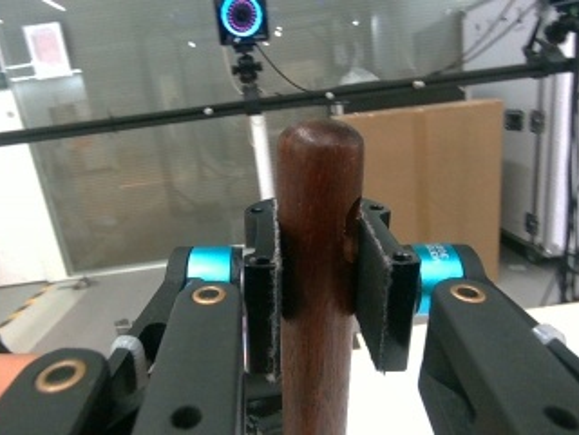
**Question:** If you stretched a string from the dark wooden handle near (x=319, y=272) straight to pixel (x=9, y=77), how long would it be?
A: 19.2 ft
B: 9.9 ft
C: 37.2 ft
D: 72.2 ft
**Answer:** B

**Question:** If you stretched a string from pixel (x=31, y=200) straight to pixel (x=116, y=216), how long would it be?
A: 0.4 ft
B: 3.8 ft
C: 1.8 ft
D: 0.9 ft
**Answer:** C

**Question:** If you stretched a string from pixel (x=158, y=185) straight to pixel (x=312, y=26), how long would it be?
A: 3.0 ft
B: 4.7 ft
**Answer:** B

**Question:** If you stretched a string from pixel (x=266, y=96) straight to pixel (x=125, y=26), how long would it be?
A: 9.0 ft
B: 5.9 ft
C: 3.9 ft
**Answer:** B

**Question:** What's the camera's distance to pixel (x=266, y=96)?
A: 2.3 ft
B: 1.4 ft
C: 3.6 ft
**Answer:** C

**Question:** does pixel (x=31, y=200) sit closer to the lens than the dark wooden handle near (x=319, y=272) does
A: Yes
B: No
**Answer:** B

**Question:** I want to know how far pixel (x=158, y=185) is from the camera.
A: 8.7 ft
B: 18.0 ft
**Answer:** A

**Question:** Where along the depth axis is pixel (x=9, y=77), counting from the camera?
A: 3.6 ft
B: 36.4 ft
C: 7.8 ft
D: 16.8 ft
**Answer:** C

